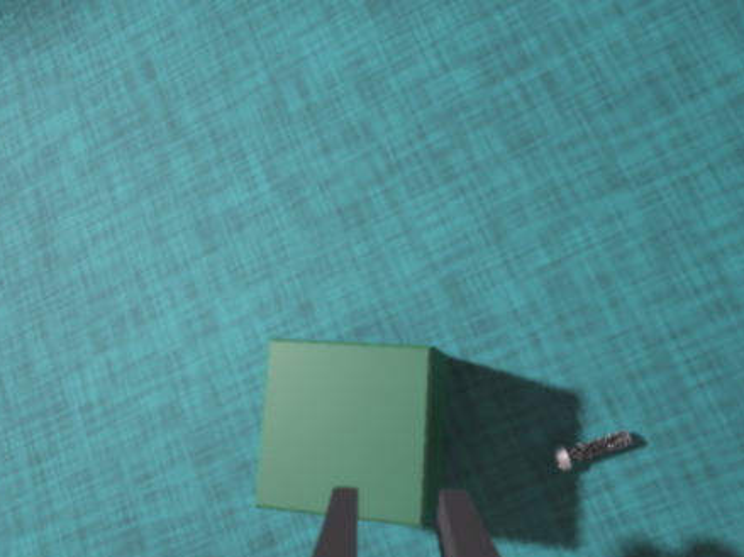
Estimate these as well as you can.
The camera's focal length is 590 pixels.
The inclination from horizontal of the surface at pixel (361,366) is 0 degrees.
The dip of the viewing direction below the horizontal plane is 74 degrees.
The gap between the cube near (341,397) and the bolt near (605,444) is 0.03 meters.
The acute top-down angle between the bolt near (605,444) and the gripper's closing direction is 21 degrees.
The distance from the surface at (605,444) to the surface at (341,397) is 0.09 meters.
